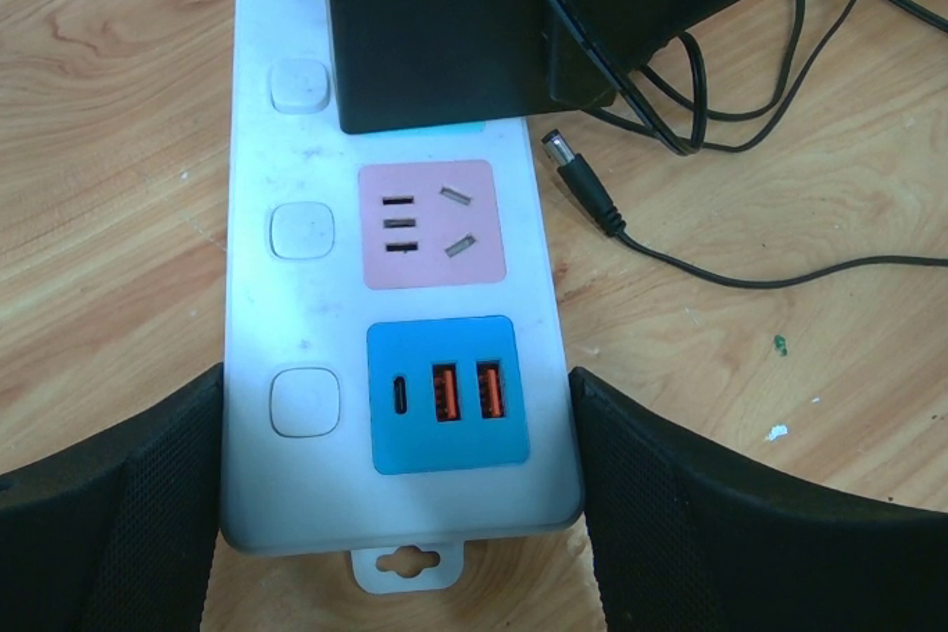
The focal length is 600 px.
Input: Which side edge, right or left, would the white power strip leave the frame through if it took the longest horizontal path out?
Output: Right.
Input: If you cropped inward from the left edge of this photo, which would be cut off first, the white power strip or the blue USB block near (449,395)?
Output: The white power strip.
